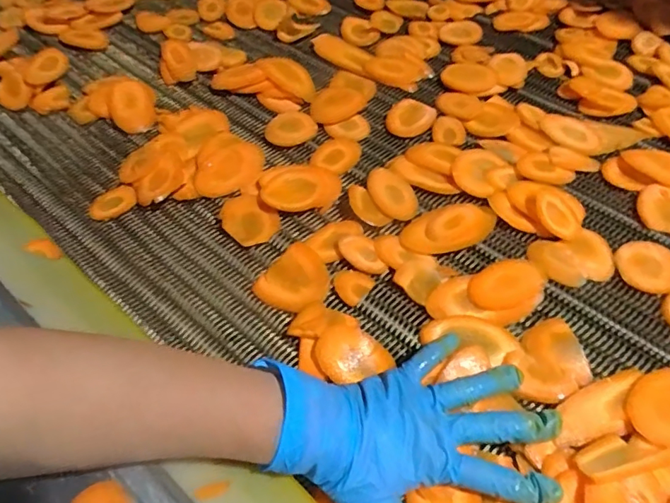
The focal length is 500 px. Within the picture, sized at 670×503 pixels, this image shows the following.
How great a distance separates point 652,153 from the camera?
1.678 feet

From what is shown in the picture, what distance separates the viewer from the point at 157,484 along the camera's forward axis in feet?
0.986

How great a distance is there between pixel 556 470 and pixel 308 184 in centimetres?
32.3

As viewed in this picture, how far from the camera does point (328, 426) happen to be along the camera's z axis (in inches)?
12.04

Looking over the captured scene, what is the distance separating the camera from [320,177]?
1.652ft

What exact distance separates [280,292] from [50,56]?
0.482 meters

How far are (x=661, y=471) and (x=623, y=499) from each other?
0.033 m

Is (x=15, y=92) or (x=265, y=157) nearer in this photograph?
(x=265, y=157)

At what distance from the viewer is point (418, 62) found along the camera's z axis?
0.607m

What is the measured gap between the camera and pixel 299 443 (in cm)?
29.5

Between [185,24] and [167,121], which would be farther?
[185,24]

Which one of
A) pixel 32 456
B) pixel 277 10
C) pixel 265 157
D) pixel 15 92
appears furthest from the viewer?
pixel 277 10

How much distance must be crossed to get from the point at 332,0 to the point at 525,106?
0.336 metres

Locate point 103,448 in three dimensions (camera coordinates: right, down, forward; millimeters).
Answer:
(-120, 102, 256)

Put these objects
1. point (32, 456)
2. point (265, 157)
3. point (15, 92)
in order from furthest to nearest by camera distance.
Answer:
point (15, 92) > point (265, 157) > point (32, 456)

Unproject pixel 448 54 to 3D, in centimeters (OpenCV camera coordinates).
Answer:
(14.3, -25.0, 62.7)

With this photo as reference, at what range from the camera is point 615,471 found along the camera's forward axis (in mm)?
324

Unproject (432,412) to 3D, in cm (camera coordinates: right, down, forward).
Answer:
(6.8, 11.1, 34.3)

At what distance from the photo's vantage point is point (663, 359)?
1.263 feet

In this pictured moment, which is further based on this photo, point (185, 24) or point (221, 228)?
point (185, 24)

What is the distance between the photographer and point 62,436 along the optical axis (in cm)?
24.6

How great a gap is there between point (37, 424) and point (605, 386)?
0.367 metres

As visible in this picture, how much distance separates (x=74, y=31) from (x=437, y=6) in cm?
49.9
